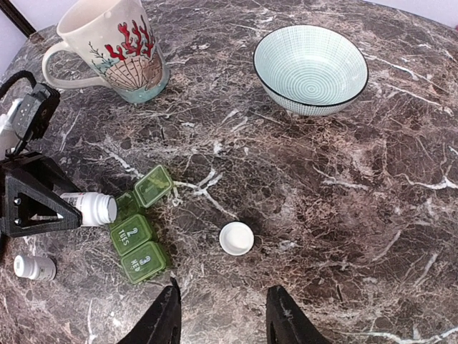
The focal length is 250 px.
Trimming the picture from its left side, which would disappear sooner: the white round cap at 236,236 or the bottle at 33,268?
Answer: the bottle
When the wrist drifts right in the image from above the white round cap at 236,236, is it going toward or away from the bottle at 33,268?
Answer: away from
